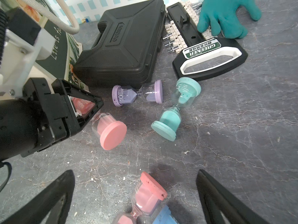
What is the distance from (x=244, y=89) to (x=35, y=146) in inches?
12.68

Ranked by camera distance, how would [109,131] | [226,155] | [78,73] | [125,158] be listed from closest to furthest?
[109,131] < [226,155] < [125,158] < [78,73]

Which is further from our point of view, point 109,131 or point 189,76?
point 189,76

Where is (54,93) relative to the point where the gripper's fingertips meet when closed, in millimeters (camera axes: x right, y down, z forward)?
(-92, -66, 28)

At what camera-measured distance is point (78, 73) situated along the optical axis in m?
0.292

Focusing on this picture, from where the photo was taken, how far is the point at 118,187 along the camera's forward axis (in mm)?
213

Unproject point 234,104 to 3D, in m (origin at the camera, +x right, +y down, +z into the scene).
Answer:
(0.145, -0.012, 0.231)

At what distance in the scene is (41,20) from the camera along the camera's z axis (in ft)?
0.711

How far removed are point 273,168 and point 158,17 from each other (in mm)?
330

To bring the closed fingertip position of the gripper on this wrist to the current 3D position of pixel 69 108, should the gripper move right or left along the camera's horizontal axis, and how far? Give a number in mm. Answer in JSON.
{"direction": "left", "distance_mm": 80}

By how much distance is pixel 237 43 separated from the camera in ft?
0.876

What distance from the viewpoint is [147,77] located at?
263 millimetres

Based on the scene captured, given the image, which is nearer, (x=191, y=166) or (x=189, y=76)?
(x=191, y=166)

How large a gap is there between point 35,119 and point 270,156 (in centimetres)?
29.7

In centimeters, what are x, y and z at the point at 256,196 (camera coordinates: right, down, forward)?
(13.4, 9.9, 17.7)

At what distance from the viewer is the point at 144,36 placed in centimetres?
26.9

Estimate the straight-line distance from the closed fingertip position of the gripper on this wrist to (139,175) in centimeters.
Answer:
13.0

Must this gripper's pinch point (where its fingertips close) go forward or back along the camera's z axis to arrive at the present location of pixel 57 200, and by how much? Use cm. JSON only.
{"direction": "back", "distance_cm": 2.2}

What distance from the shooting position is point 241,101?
0.756 feet

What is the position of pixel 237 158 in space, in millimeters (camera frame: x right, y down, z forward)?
(126, 62, 198)

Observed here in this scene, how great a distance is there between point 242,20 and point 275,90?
179mm

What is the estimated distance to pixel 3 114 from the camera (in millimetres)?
100

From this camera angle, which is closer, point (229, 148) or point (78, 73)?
point (229, 148)

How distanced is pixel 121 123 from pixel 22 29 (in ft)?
0.502

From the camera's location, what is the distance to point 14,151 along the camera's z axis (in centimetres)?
10.8

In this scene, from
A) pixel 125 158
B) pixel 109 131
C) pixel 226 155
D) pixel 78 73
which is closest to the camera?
pixel 109 131
